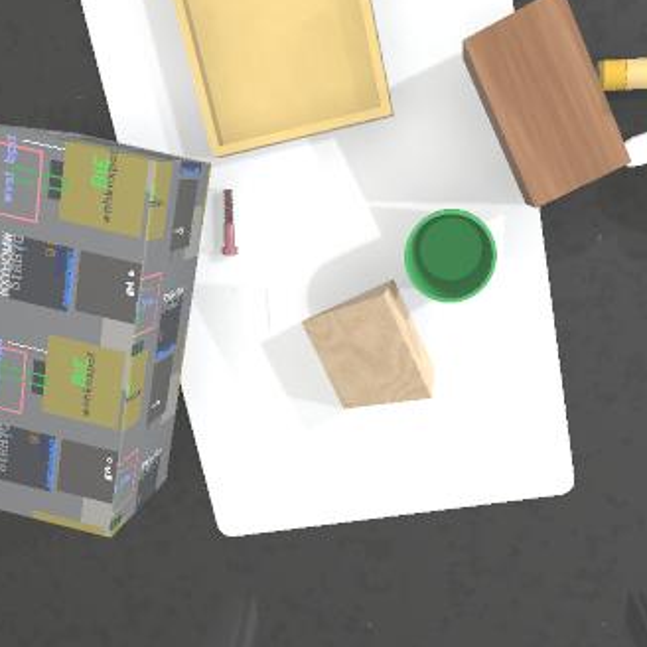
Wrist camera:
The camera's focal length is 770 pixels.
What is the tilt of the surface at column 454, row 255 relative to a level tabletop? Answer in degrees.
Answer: 0
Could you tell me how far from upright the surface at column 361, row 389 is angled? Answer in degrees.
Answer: 45
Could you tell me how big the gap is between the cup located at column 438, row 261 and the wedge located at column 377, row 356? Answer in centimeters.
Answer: 1.3
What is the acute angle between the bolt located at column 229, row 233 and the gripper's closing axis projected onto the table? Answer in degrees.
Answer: 87
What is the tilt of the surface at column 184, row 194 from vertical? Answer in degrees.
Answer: 0
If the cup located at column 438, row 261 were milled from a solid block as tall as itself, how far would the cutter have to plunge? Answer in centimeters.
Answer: 4.2
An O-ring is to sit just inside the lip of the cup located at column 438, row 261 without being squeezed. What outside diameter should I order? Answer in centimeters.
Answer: 4.2
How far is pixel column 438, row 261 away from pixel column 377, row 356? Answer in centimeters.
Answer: 6.7
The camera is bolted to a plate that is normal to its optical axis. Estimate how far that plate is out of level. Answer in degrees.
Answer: 14
